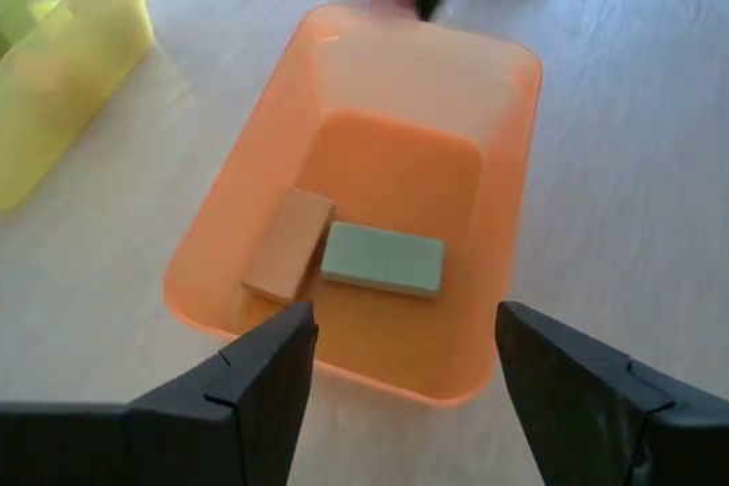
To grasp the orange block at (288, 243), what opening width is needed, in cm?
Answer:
2.6 cm
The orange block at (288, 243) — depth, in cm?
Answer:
Somewhere near 22.4 cm.
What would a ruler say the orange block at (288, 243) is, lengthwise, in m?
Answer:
0.060 m or so.
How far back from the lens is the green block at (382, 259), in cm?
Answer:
It's roughly 22.2 cm from the lens.
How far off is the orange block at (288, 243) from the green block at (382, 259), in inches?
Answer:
1.9 in or so.
